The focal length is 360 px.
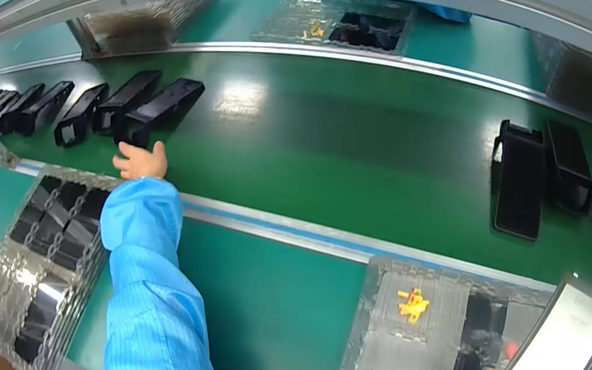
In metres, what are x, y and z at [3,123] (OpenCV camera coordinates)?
(-0.928, -0.242, 0.864)

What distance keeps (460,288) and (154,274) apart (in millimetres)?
380

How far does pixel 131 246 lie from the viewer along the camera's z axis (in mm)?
377

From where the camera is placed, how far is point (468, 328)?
0.392 metres

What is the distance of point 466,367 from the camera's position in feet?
1.190

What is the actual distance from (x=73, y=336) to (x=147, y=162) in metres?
0.313

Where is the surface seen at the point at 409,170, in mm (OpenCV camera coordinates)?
(340, -50, 1046)

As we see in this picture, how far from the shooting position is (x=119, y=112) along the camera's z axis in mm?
715

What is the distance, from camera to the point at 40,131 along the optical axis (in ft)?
2.689

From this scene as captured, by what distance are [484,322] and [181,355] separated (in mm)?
366

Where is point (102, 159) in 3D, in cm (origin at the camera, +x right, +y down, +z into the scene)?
(-42.5, -7.0, 71.7)

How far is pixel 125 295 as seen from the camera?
32.8 centimetres

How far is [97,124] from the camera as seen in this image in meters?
0.725

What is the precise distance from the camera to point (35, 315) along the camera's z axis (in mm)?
867

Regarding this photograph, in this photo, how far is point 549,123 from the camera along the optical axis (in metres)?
0.605
